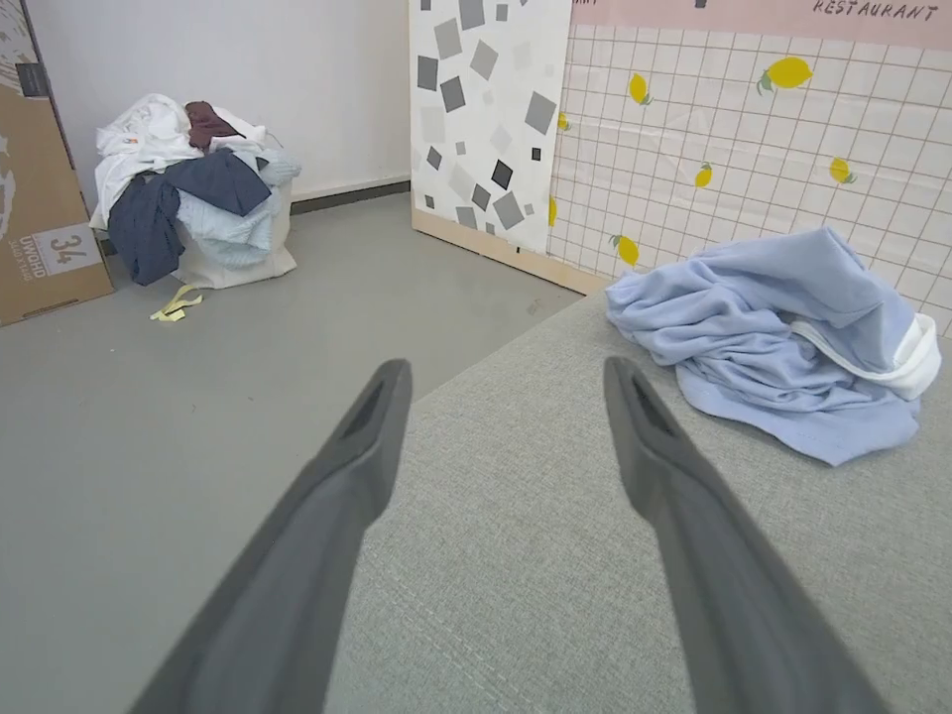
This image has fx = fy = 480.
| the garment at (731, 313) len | 17.4 centimetres |
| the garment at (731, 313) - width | 12.1 centimetres |
